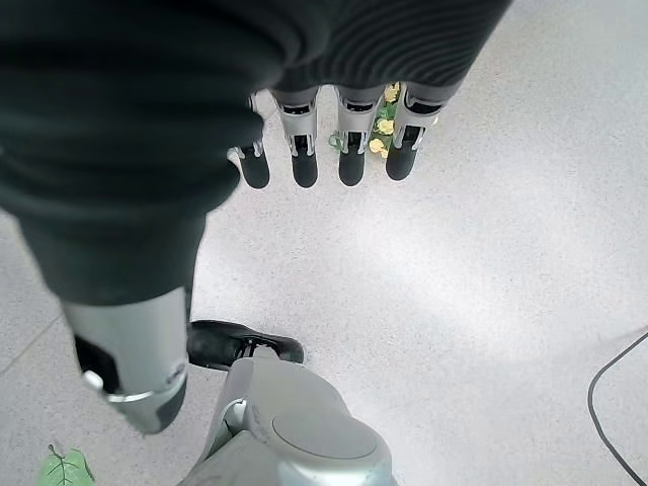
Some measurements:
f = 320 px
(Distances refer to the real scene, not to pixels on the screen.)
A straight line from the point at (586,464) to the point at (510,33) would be 31.0 inches long.
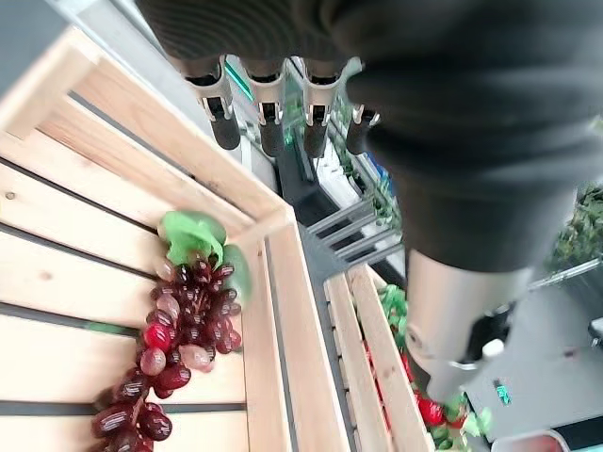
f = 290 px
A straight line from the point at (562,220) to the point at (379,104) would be 1.8 inches long.
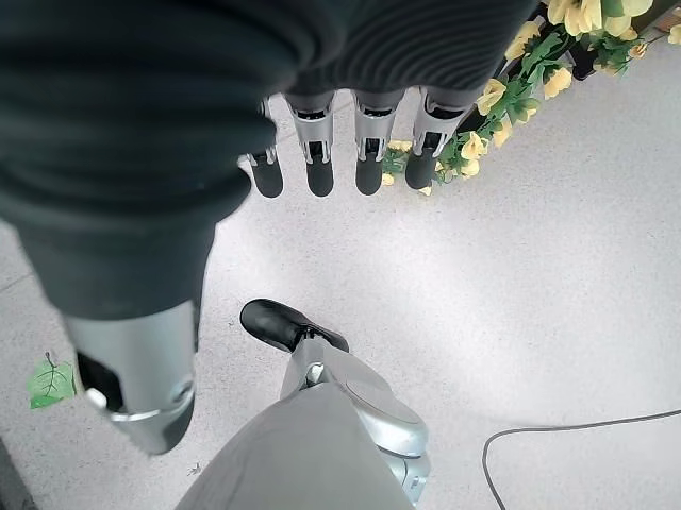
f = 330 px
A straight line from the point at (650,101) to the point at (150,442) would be 39.4 inches long.
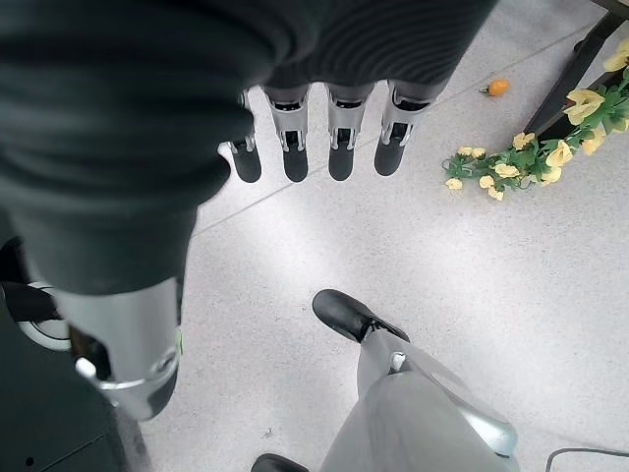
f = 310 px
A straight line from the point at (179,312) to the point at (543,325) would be 25.7 inches long.
